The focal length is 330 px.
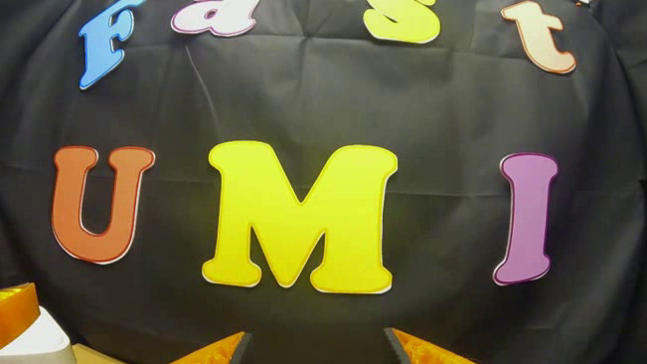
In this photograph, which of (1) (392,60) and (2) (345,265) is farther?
(1) (392,60)

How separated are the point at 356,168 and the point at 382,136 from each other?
0.291 feet

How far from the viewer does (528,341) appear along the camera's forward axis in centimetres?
52.5

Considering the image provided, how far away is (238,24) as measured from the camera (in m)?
0.69

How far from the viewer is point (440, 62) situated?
64.0cm

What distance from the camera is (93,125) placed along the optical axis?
0.62 metres

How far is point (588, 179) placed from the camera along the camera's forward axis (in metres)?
0.54

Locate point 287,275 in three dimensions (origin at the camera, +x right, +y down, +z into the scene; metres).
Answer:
(-0.066, 0.195, 0.554)

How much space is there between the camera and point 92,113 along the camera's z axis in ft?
2.07

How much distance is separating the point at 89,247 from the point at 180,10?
0.73 metres

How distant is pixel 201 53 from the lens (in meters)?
0.66

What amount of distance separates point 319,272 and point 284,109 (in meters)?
0.36

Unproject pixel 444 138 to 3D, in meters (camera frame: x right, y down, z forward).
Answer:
(0.238, -0.098, 0.588)

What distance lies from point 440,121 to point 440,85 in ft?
0.34

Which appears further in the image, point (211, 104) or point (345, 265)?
point (211, 104)

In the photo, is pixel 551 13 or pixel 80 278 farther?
pixel 551 13

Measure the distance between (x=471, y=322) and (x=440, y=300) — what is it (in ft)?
0.33

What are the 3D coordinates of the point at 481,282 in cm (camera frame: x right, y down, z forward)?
(30.9, 22.0, 53.4)

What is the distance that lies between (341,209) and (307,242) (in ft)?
0.30

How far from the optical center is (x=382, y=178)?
574 millimetres

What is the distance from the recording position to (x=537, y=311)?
525 millimetres
